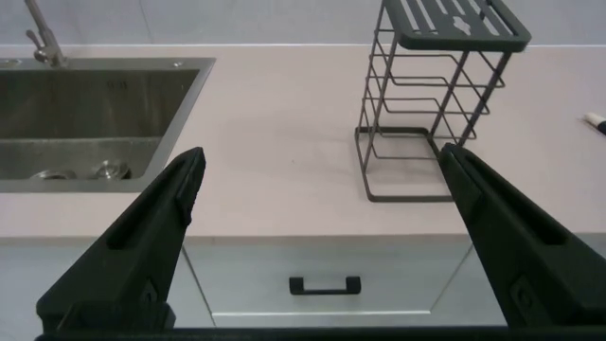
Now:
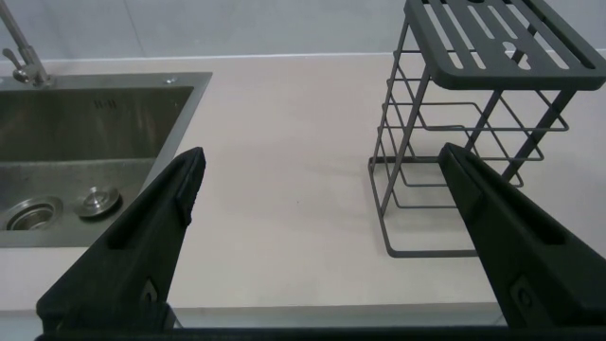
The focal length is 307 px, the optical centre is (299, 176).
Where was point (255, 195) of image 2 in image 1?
[256, 155]
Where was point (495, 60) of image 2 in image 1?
[444, 26]
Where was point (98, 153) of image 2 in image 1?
[107, 132]
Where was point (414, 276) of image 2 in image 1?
[389, 215]
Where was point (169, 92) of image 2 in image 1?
[177, 74]
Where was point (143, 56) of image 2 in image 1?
[151, 43]
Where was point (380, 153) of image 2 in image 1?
[364, 123]
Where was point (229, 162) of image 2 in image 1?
[233, 130]
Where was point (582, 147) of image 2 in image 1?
[540, 123]
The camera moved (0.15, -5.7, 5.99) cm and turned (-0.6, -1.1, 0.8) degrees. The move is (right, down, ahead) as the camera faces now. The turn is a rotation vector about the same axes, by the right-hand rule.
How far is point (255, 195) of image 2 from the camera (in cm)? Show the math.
Same point in image 1: (256, 155)
Lens distortion: small
Without the rotation = (256, 155) rotated by (0.6, 1.1, -0.8) degrees = (262, 152)
Shift in y = 152 − 195 = -43 px
Pixels from centre = 152 − 176 = -24 px
Depth = (focal length × move down − pixels from centre × move ahead) / shift = (307 × (-5.7) − (-24) × 5.99) / (-43) = (-1749.9 − (-143.76)) / (-43) = -1606.14 / (-43) = 37.4 cm
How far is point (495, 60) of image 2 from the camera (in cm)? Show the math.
Same point in image 1: (444, 26)
Lens distortion: small
Without the rotation = (444, 26) rotated by (0.6, 1.1, -0.8) degrees = (450, 18)
Shift in x = 450 − 495 = -45 px
Pixels from centre = 450 − 299 = 151 px
Depth = (focal length × move right − pixels from centre × move ahead) / shift = (307 × 0.15 − 151 × 5.99) / (-45) = (46.05 − 904.49) / (-45) = -858.44 / (-45) = 19.1 cm
